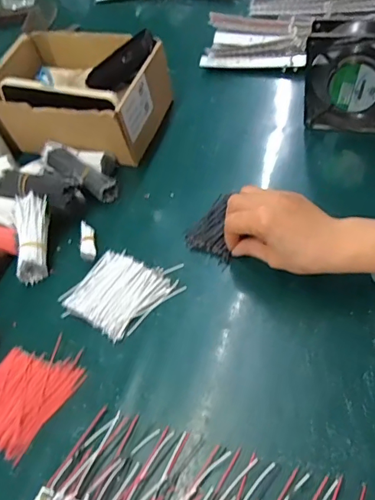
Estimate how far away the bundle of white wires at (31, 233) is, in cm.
50.0
